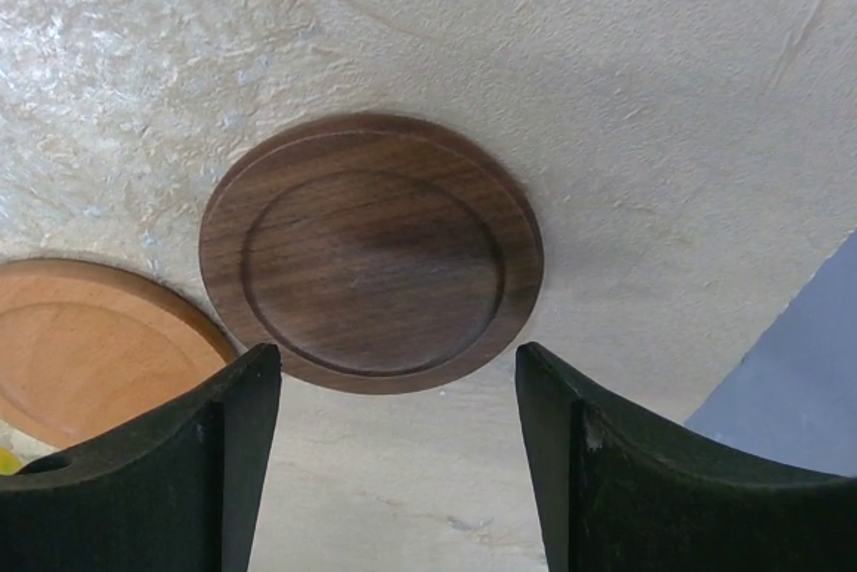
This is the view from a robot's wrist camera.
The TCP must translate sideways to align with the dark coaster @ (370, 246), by 0.3 in left.
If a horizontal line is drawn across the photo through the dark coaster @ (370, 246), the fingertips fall below it.
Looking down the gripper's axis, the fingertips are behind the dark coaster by 0.8 in.
